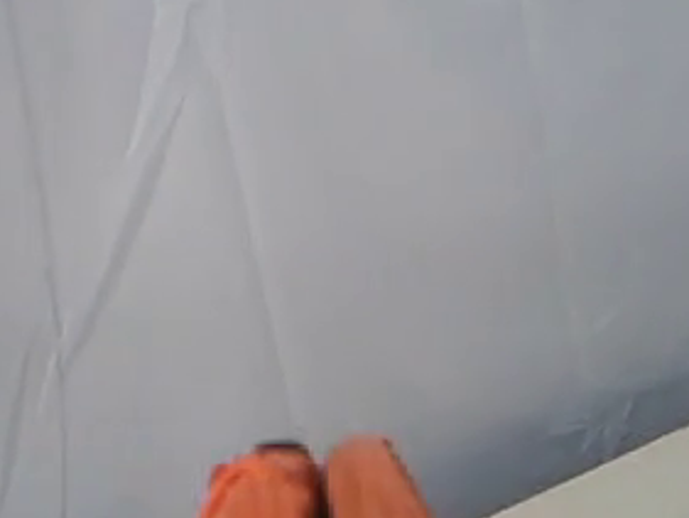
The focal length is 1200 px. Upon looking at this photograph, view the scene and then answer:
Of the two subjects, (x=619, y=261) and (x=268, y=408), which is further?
(x=619, y=261)

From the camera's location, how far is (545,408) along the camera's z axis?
3.082ft

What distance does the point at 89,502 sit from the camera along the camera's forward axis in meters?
0.778

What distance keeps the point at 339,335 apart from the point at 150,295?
0.470 ft

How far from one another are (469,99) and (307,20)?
138 mm

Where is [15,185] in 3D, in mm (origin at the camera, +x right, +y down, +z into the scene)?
(-195, -44, 711)

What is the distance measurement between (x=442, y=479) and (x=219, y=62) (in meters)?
0.360

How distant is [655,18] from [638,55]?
0.098ft

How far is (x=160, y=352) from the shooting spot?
77.8cm

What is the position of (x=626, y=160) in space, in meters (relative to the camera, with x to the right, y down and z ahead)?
(0.213, -0.075, 0.919)

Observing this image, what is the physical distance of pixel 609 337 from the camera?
0.954 m

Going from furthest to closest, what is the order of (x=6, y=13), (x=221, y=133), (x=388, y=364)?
(x=388, y=364) → (x=221, y=133) → (x=6, y=13)

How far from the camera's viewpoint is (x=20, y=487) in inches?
29.69

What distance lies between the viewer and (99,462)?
77.6 cm

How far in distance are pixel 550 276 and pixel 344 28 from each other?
0.849 feet

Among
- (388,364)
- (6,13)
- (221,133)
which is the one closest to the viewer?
(6,13)

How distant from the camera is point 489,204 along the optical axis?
0.871 m

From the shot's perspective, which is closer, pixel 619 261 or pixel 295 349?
pixel 295 349

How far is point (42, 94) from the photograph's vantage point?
2.314ft

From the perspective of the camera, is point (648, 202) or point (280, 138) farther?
point (648, 202)

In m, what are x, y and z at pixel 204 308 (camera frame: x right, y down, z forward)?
(-0.091, 0.032, 0.786)

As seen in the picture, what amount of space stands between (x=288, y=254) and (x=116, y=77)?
0.167 m

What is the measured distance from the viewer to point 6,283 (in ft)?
2.367
